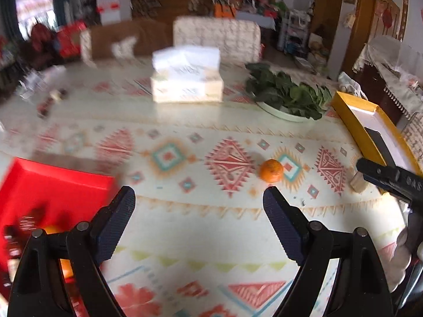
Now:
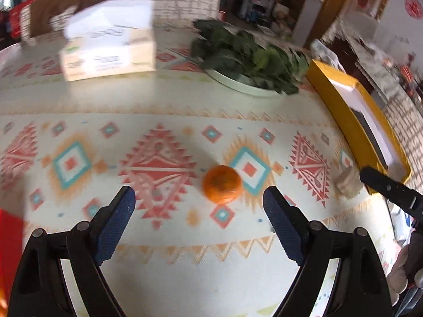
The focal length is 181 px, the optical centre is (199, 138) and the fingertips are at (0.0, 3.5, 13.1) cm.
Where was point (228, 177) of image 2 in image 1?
[276, 165]
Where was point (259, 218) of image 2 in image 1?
[294, 196]
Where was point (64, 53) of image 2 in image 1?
[155, 81]
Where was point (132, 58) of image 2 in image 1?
[207, 91]
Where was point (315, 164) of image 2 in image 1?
[334, 168]
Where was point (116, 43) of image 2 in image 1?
[195, 79]
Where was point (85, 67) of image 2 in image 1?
[171, 94]
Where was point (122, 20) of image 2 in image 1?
[197, 61]
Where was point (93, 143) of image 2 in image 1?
[184, 145]
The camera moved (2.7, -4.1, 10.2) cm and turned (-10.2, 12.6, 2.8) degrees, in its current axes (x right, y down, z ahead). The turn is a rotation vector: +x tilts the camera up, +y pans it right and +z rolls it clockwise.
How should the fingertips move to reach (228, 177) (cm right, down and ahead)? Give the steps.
In image 1: (276, 165)
Lens distortion: small
Without the rotation = (276, 165) rotated by (10.2, -12.6, -2.8) degrees = (232, 129)
Parallax in y = 129 - 177 = -48 px
Pixels from centre = 129 - 138 = -9 px
Depth = (focal length × move down - pixels from centre × move ahead) / parallax = (181 × (-4.1) - (-9) × 10.2) / (-48) = (-742.1 - (-91.8)) / (-48) = -650.3 / (-48) = 13.5 cm
Right of the camera ≈ 2.3 cm
Down from the camera ≈ 3.0 cm
From the fingertips = (right, down, depth) - fingertips = (2.3, 3.0, 13.5) - (0.0, 3.5, 13.1) = (2.3, -0.5, 0.4) cm
Between the fingers? maybe
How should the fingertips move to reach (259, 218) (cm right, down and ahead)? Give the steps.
In image 1: (294, 196)
Lens distortion: large, but it has little effect on this depth
Without the rotation = (294, 196) rotated by (10.2, -12.6, -2.8) degrees = (247, 156)
Parallax in y = 156 - 218 = -62 px
Pixels from centre = 156 - 138 = 18 px
Depth = (focal length × move down - pixels from centre × move ahead) / parallax = (181 × (-4.1) - 18 × 10.2) / (-62) = (-742.1 - 183.6) / (-62) = -925.7 / (-62) = 14.9 cm
Right of the camera ≈ 5.6 cm
Down from the camera ≈ 7.4 cm
From the fingertips = (right, down, depth) - fingertips = (5.6, 7.4, 14.9) - (0.0, 3.5, 13.1) = (5.6, 3.9, 1.8) cm
Between the fingers? no
